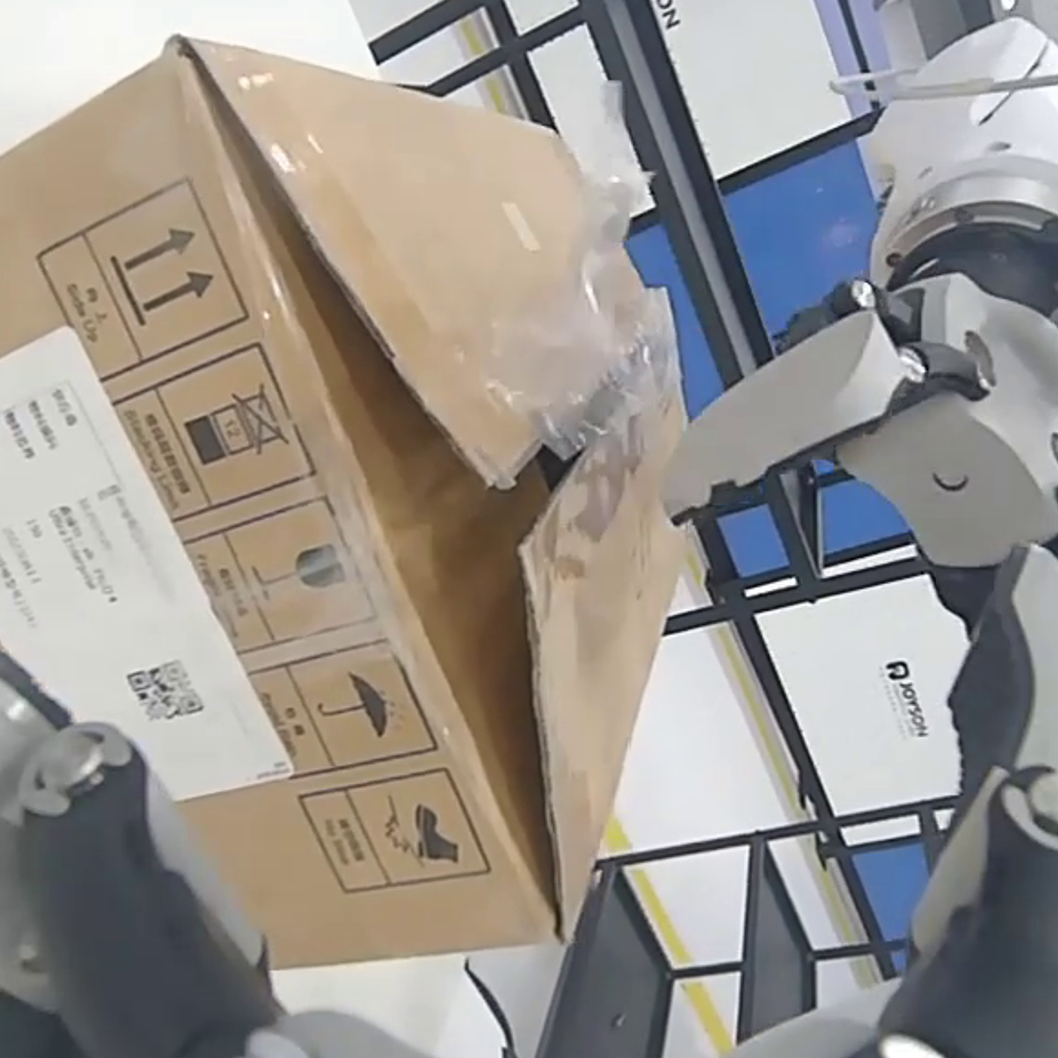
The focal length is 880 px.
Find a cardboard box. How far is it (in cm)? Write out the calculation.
Location: (196, 373)
Opposite edges: (69, 115), (577, 897)
Apparent size = sqrt((577 - 69)^2 + (897 - 115)^2) = 933 px
Physical size: about 22.3 cm
Distance = focal length * physical size / apparent size = 880 * 22.3 / 933 = 21.0 cm
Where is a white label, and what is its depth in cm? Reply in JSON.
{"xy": [41, 500], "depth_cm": 21.8}
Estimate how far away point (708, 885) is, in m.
2.432
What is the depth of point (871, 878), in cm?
345.9
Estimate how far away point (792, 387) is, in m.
0.202
